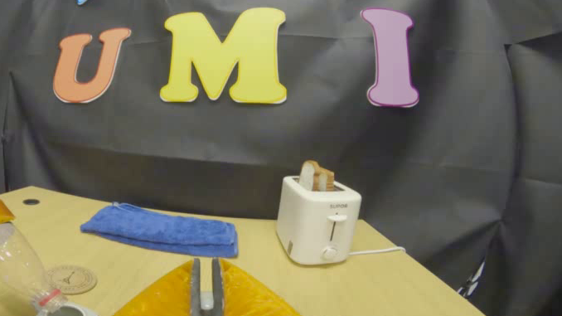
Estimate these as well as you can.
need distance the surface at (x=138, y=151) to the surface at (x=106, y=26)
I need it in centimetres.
Roughly 54.6 cm in a straight line.
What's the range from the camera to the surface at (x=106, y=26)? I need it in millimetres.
The camera is 677 mm from the surface at (x=106, y=26).
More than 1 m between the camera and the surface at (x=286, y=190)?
no
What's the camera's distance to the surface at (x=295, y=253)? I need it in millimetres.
It's 488 mm away.
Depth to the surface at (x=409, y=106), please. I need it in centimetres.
61.4 cm.
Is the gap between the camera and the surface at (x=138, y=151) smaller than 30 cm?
no
